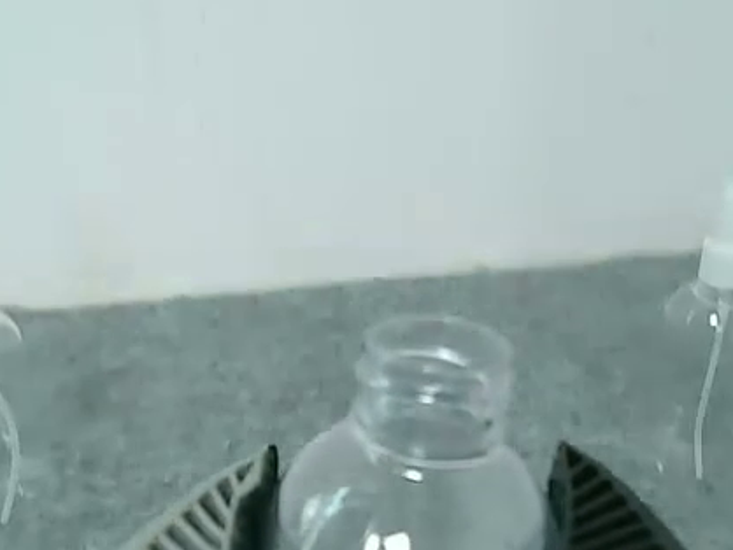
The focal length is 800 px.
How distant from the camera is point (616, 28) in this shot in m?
0.426

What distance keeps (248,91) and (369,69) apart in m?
0.064

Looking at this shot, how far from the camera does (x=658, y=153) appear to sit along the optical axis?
0.478m

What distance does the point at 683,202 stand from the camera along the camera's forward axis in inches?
19.76

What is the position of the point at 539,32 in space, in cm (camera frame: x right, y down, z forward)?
(8.9, -12.5, 42.1)

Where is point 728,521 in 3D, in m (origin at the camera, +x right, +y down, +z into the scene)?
(0.147, 0.100, 0.317)

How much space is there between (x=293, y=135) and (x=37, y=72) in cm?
13.0

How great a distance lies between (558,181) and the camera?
1.583 ft

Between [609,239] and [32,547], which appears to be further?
[609,239]

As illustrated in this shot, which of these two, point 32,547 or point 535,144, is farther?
point 535,144

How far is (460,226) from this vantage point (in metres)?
0.494

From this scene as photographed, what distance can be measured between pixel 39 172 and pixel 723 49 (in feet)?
1.225

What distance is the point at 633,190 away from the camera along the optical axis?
1.616ft

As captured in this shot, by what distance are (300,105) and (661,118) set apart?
20.7 centimetres

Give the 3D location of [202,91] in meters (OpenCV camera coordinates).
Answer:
(-0.084, -0.093, 0.416)

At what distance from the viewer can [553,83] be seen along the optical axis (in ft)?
1.447

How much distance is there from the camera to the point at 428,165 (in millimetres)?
463

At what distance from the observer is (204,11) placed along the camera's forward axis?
15.39 inches

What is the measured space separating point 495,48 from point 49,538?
0.316 metres

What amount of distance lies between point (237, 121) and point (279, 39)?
0.050m
